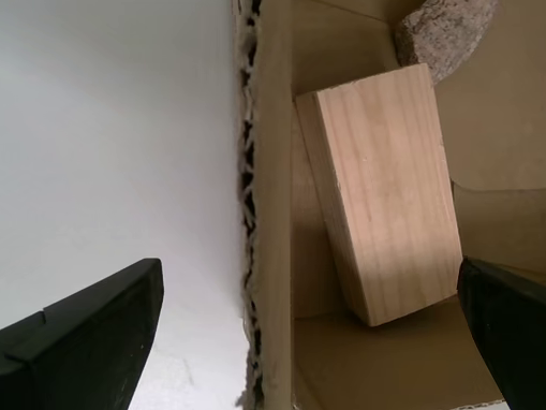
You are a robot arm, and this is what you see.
Prompt: Quick one: depth of the spot at pixel (2, 101)?
[A] 7.0 centimetres
[B] 9.9 centimetres
[C] 14.2 centimetres
[D] 20.3 centimetres
Response: D

Prompt: From where this photo was taken, how far away is the spot at pixel (356, 152)?
[A] 19.9 centimetres
[B] 40.3 centimetres
[C] 9.9 centimetres
Response: A

Prompt: From the camera, how far is the spot at pixel (46, 104)?
[A] 44.5 centimetres
[B] 20.8 centimetres
[C] 9.7 centimetres
Response: B

Prompt: Camera-to-spot at pixel (323, 111) range?
[A] 10.3 centimetres
[B] 19.3 centimetres
Response: B

